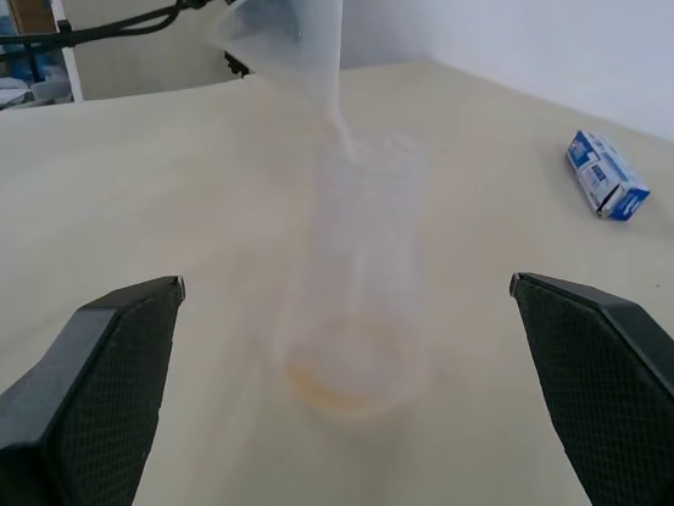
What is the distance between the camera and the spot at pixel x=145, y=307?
In camera coordinates, the spot at pixel x=145, y=307 has a depth of 0.081 m.
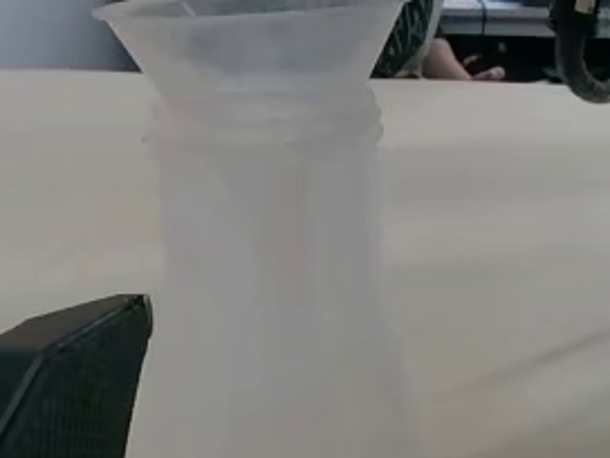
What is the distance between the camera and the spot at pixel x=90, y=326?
In camera coordinates, the spot at pixel x=90, y=326 has a depth of 0.086 m.
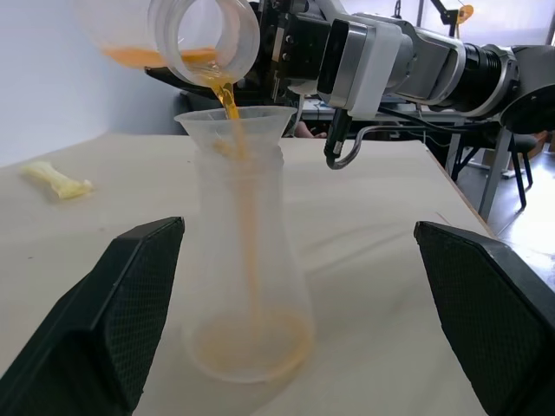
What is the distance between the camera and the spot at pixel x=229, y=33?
In camera coordinates, the spot at pixel x=229, y=33 has a depth of 0.171 m.
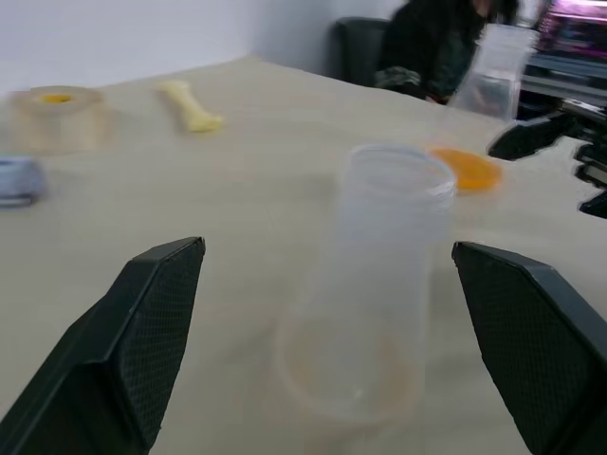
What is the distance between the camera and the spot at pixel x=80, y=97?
In camera coordinates, the spot at pixel x=80, y=97 has a depth of 0.434 m.
